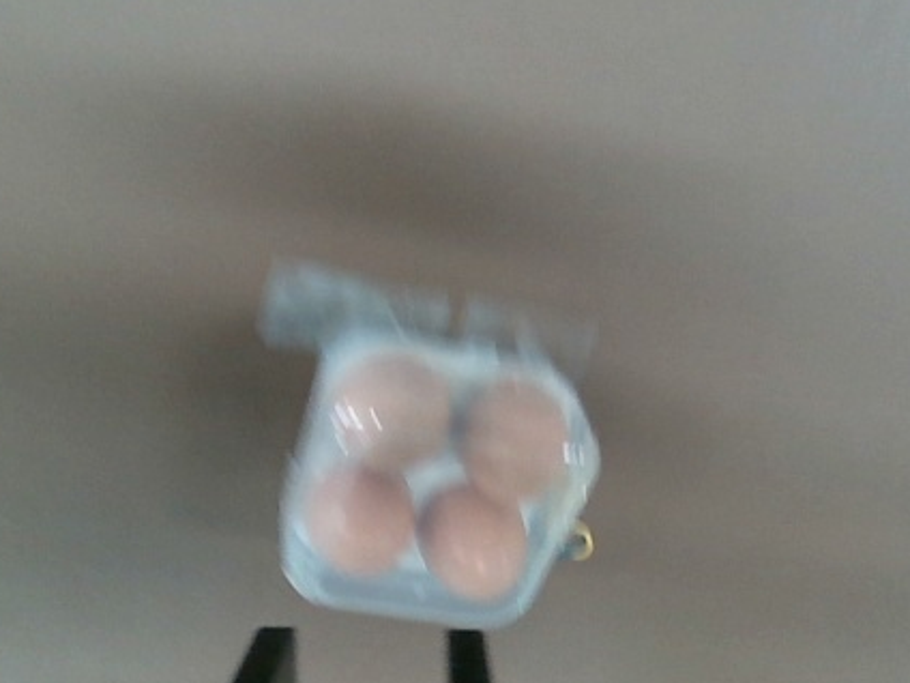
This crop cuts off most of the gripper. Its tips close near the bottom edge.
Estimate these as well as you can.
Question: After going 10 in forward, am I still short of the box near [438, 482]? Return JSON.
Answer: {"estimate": false}

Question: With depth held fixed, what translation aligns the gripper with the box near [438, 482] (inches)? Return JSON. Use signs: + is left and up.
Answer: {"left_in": -0.7, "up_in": 0.1}

